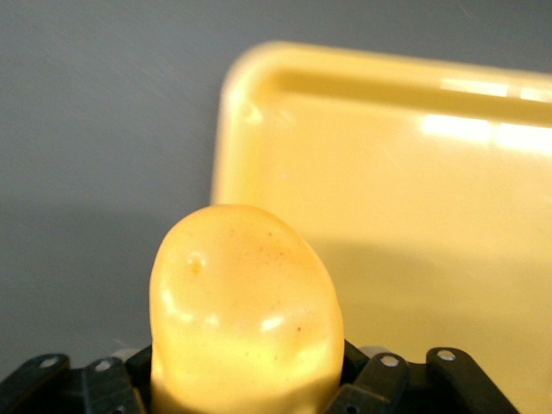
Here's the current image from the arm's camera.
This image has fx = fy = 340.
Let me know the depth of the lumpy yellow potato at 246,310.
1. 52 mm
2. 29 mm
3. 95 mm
3.
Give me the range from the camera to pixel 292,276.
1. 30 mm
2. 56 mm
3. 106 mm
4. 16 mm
3.
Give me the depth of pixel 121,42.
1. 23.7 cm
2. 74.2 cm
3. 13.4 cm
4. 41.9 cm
1.
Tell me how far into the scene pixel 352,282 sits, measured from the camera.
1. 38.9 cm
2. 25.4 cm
2.
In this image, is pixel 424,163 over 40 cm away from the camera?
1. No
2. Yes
1.
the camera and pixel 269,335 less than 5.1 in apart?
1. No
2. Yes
2.
